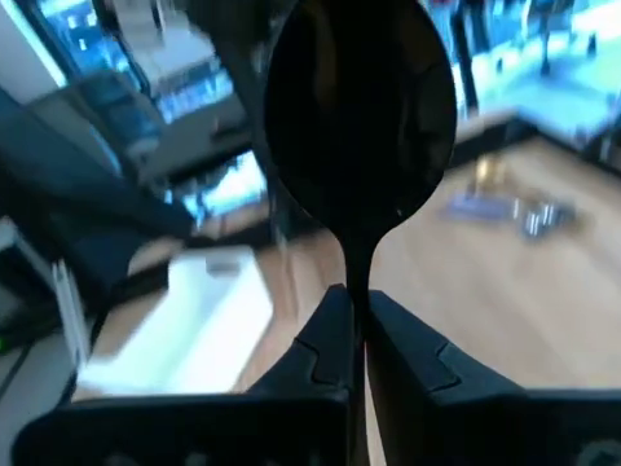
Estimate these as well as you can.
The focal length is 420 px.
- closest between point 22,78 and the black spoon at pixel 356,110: the black spoon at pixel 356,110
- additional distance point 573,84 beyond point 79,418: 8ft
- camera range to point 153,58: 9ft
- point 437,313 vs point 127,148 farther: point 127,148
